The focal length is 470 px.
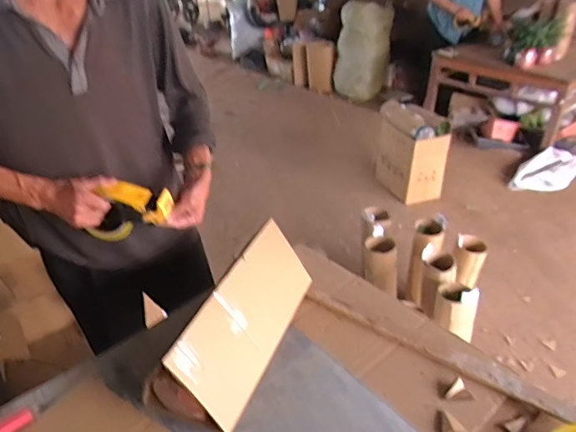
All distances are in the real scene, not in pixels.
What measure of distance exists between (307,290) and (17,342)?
51.17 inches

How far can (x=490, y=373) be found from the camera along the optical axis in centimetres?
89.2

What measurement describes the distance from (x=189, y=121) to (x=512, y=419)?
0.888 m

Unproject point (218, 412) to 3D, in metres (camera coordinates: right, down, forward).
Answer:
(-0.123, 0.347, 0.824)

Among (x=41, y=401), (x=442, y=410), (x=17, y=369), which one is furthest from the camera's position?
(x=17, y=369)

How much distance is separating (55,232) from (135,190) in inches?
8.71

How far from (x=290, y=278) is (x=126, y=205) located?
0.395 meters

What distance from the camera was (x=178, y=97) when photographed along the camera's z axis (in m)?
1.058

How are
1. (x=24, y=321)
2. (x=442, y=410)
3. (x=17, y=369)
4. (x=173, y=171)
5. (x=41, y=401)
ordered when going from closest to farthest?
1. (x=442, y=410)
2. (x=41, y=401)
3. (x=173, y=171)
4. (x=17, y=369)
5. (x=24, y=321)

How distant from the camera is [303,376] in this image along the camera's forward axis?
3.049ft

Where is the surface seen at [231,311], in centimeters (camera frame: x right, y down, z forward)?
(-11.1, 18.9, 92.2)

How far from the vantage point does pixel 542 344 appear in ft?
6.150

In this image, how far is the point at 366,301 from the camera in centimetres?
109.2

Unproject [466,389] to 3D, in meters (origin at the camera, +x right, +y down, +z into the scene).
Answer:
(0.332, 0.324, 0.870)

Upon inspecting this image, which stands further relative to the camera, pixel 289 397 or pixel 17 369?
pixel 17 369

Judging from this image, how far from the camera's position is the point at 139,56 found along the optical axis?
953mm

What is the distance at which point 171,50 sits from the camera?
101.0cm

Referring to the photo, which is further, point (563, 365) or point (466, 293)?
point (563, 365)

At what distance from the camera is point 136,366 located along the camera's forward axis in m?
1.014

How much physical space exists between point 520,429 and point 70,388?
0.865 m

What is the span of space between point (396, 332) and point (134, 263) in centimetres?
63.3

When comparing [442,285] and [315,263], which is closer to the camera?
[315,263]

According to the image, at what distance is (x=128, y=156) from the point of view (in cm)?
100.0
